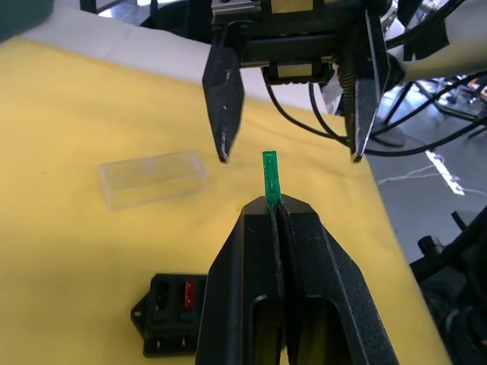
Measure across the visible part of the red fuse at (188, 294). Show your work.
Physical size ≈ 1.9 cm
Edges: (188, 279), (188, 311)
Size in pixels = 311 - 279 = 32 px
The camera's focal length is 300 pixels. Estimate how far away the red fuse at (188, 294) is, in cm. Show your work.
Distance from the camera = focal length × physical size / size in pixels = 300 × 1.9 / 32 = 17.8 cm
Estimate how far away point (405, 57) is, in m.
0.288
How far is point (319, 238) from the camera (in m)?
0.069
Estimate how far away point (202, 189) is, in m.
0.298
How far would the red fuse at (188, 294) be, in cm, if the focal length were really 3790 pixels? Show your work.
Distance from the camera = focal length × physical size / size in pixels = 3790 × 1.9 / 32 = 225.0 cm
